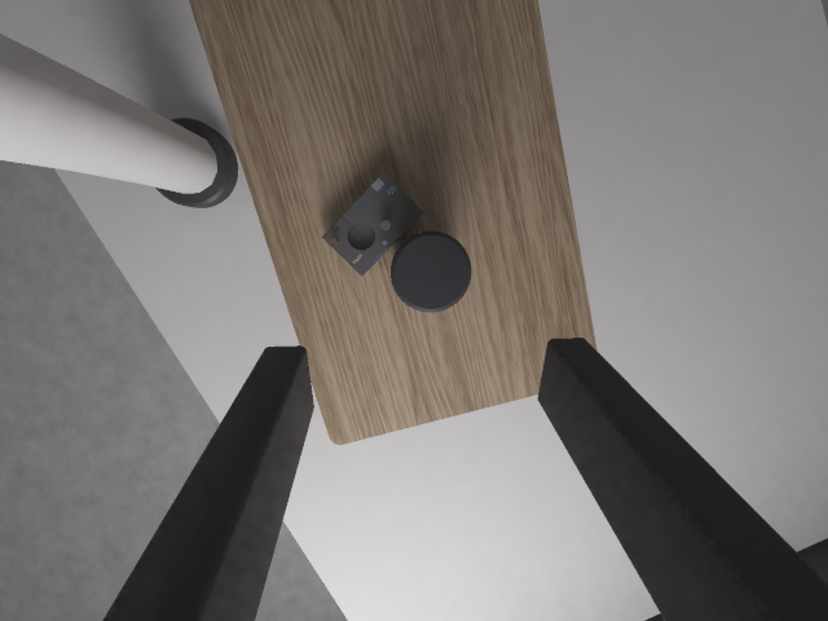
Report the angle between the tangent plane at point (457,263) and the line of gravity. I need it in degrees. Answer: roughly 90°
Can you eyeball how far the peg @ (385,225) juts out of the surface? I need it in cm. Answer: roughly 1.4 cm
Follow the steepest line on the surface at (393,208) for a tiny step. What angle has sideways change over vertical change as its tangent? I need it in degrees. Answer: roughly 90°
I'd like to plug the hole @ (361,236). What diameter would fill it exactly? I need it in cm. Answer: roughly 3.1 cm
